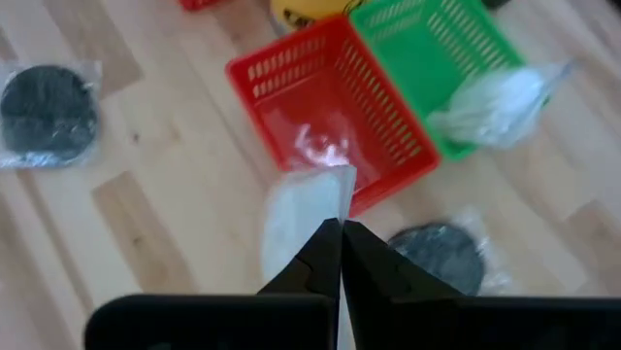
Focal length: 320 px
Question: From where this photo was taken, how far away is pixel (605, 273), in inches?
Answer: 11.3

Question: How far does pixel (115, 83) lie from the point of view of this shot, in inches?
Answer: 11.6

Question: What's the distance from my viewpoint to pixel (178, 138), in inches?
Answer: 11.3

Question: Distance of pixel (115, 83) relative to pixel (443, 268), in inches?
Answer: 13.6

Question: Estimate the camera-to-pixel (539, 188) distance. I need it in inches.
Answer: 11.9

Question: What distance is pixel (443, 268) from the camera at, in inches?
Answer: 10.6

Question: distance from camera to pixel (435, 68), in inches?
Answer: 12.6

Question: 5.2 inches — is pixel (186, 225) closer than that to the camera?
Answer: no

